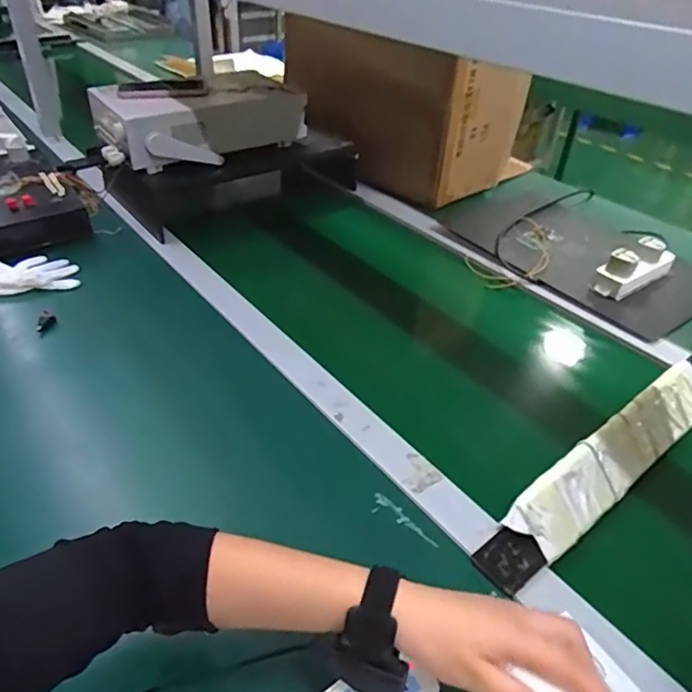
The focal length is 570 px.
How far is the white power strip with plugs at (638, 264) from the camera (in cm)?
94.7
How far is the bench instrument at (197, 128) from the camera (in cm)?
111.2
